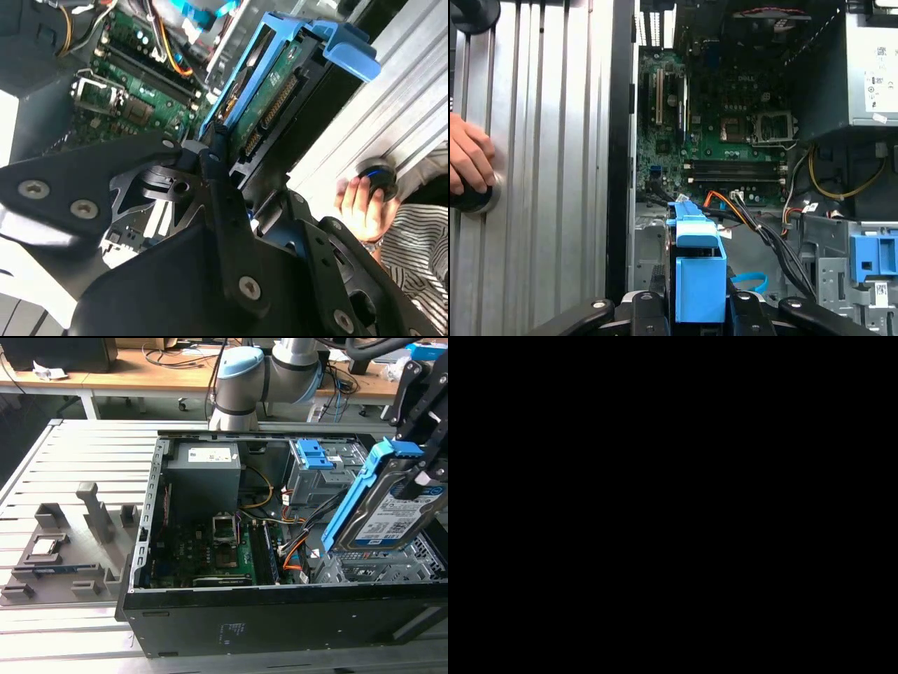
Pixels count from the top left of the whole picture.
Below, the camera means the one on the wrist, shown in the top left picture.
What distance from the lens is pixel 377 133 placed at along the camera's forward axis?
1.492 ft

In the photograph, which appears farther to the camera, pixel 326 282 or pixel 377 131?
pixel 377 131

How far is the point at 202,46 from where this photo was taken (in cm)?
33.5

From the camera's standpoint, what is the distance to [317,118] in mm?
116

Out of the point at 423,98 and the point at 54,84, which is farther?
the point at 423,98

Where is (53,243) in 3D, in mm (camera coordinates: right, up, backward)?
(-38, -17, -62)

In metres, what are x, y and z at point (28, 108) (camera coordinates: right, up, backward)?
(-0.223, 0.066, -0.315)

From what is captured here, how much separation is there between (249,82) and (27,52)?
35.3cm

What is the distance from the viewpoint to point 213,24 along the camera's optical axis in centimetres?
31.8

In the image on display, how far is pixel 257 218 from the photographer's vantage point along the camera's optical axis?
0.422 ft

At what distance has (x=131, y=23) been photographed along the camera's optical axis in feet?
1.22

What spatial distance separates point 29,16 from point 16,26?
0.03m

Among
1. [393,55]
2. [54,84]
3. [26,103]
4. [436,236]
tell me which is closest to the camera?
[26,103]

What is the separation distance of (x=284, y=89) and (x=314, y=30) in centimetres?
2.7

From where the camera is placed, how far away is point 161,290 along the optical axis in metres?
0.06

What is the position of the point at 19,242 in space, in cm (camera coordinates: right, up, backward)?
(-4.6, -1.7, -6.2)

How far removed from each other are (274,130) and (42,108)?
343 millimetres

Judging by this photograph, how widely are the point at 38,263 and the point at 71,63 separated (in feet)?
1.35

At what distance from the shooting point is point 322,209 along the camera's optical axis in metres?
0.55

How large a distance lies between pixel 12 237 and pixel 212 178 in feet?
0.20

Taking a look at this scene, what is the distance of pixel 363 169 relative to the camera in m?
0.48

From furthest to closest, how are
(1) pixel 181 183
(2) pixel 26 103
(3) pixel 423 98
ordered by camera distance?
(3) pixel 423 98
(2) pixel 26 103
(1) pixel 181 183
